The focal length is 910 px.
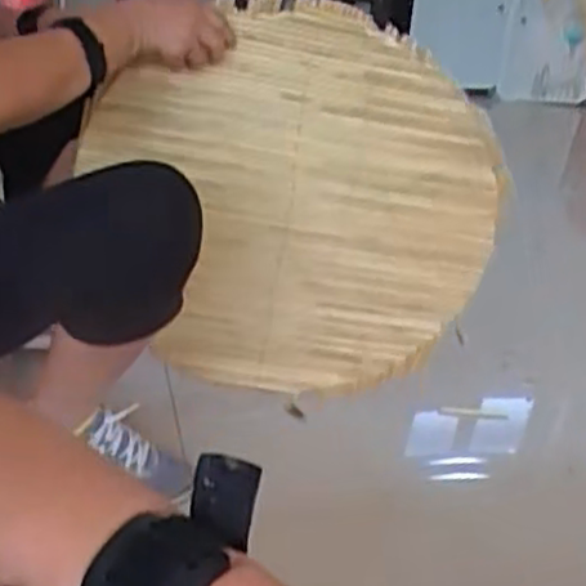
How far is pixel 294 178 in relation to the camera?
108.4 cm

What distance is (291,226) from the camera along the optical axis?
1127 mm

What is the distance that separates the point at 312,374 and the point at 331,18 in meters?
0.498

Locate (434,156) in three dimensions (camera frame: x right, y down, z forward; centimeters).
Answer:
(16.6, -16.0, 107.5)

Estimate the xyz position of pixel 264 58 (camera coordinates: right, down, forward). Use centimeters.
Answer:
(-3.0, -24.6, 96.6)

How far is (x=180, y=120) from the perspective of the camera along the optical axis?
101.5 cm

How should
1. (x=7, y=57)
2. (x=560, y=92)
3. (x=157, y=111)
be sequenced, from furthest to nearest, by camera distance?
(x=560, y=92), (x=157, y=111), (x=7, y=57)

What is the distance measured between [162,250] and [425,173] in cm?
36.2

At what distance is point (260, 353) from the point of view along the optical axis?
123.8 centimetres

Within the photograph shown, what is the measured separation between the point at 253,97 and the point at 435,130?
216 mm

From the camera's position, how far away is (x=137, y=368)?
4.192 feet

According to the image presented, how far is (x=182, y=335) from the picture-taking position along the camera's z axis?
1242mm

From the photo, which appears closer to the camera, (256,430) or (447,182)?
(447,182)

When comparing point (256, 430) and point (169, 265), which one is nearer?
point (169, 265)

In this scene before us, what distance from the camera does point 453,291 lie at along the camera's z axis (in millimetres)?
1182

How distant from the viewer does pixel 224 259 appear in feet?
3.794

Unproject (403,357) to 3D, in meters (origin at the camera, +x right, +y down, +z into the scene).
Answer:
(0.150, 0.087, 1.229)

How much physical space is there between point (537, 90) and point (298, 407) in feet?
5.765

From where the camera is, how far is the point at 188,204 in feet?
2.771

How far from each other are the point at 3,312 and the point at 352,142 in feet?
1.422

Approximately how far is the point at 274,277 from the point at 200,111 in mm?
254

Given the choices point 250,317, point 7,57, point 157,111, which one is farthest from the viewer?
point 250,317

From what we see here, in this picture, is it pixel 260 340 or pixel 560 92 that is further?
pixel 560 92
